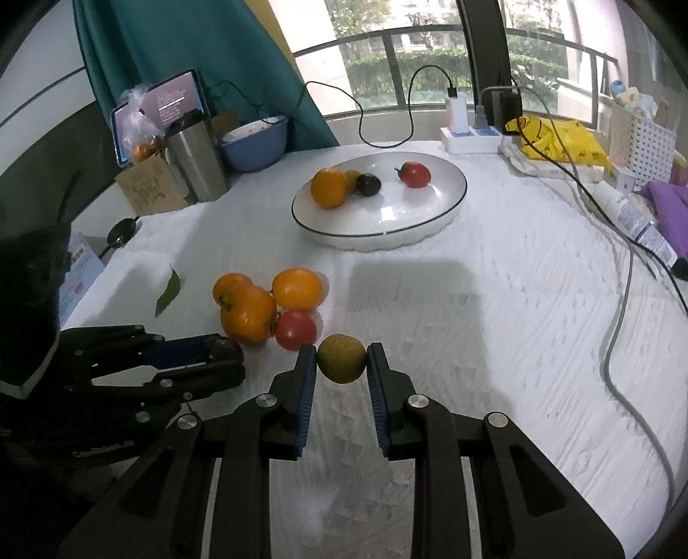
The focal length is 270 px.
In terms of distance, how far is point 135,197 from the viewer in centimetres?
47.0

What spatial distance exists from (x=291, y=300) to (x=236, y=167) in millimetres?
399

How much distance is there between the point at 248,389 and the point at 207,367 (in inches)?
1.67

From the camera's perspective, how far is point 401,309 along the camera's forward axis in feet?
0.576

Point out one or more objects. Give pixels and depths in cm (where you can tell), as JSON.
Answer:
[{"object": "power strip", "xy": [471, 140], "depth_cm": 31.2}, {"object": "yellow bag", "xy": [559, 142]}, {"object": "tomato", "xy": [415, 174], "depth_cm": 25.6}, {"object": "dark fruit", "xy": [368, 184], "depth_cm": 26.7}, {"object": "blue bowl", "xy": [255, 144], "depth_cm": 41.1}, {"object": "steel flask", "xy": [197, 161], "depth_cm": 36.4}]

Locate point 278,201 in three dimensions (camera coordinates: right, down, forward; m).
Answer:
(-0.085, -0.108, 0.344)

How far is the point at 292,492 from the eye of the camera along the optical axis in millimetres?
107

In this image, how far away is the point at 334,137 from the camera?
461 mm

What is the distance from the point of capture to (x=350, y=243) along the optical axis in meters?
0.206

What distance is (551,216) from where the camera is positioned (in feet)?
0.634

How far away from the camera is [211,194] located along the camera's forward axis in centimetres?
41.3

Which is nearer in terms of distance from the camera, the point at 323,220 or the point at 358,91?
the point at 323,220

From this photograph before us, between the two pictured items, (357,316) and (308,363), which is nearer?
(308,363)

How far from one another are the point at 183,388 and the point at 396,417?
10.6 cm

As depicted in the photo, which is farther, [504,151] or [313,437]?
[504,151]

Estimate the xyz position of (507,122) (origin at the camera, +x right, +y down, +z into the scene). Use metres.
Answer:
(0.234, -0.222, 0.266)

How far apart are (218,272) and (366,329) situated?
17.8cm

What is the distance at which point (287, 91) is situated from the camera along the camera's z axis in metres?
0.384
